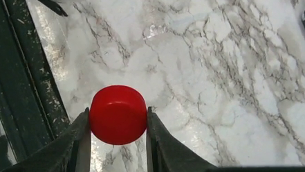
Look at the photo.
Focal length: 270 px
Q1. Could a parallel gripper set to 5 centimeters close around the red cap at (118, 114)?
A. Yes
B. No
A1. A.

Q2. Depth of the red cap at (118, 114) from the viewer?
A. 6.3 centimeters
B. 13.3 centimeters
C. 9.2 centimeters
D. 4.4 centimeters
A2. B.

